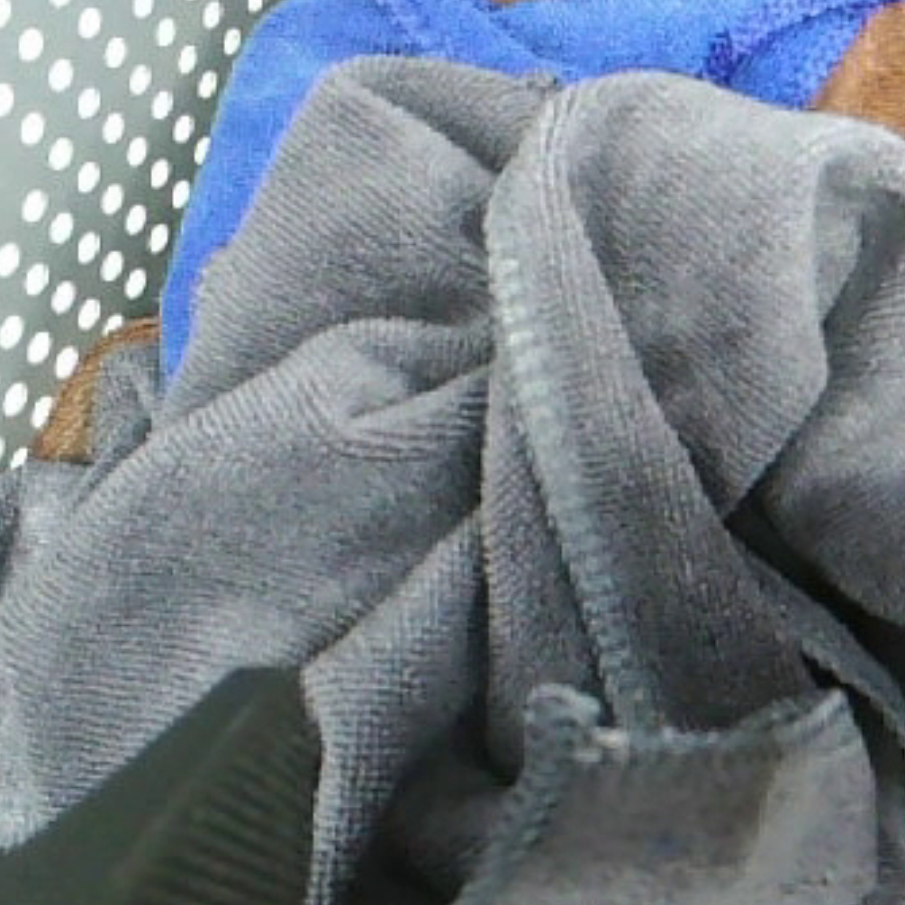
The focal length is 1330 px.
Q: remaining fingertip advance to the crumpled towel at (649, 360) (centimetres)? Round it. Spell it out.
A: Seven centimetres.
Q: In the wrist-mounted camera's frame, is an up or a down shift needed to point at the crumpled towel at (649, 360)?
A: Up.
